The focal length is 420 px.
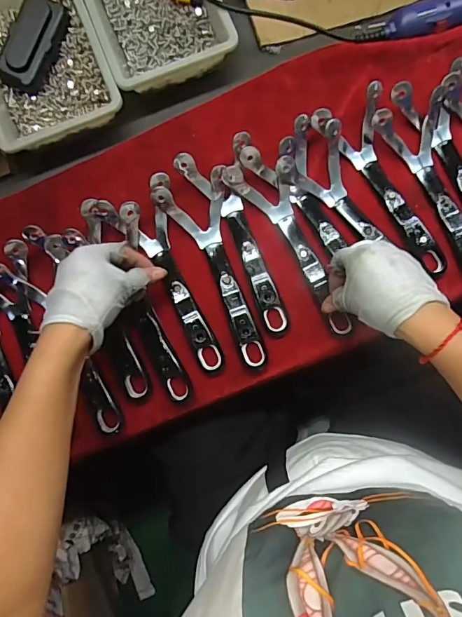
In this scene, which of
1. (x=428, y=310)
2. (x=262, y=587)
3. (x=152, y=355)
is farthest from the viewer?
(x=152, y=355)

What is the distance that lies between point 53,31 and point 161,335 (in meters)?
0.373

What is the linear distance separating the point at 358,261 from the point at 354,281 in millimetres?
18

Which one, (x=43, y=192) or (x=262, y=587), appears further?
(x=43, y=192)

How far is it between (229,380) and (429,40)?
1.481ft

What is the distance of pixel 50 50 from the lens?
19.09 inches

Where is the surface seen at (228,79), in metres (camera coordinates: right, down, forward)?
(-0.003, -0.291, 0.530)

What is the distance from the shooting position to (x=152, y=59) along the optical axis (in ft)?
1.685

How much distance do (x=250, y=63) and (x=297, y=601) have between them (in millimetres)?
550

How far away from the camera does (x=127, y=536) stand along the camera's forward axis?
1.012 meters

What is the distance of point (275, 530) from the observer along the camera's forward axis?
11.05 inches

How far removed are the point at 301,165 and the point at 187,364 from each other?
26.0 cm

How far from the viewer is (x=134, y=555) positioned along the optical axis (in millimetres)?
1011

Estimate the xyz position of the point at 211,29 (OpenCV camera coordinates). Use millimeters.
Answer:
(-24, -337, 502)

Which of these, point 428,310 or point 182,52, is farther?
point 182,52

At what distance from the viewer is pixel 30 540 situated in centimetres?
29.6

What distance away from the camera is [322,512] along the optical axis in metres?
0.292

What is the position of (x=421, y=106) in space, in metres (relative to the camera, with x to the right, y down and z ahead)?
(0.228, -0.242, 0.499)

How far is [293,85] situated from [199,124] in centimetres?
12.0

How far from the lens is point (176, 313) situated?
464mm

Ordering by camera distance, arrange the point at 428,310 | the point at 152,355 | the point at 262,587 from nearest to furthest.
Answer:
the point at 262,587 → the point at 428,310 → the point at 152,355

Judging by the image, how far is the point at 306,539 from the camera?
260mm

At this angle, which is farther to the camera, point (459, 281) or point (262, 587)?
point (459, 281)
